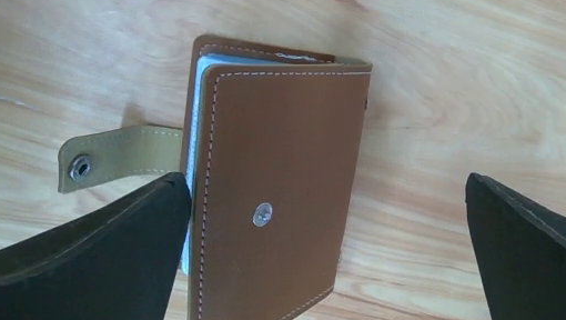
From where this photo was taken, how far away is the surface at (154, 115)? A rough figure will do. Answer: The camera is 20 cm from the surface at (154, 115).
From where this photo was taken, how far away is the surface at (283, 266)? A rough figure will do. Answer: The camera is 18 cm from the surface at (283, 266).
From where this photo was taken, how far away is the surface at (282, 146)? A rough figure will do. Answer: The camera is 16 cm from the surface at (282, 146).
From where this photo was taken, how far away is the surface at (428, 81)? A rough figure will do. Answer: The camera is 20 cm from the surface at (428, 81).
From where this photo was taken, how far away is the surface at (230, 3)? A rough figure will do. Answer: The camera is 19 cm from the surface at (230, 3).
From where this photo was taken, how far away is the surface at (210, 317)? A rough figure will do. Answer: The camera is 16 cm from the surface at (210, 317).
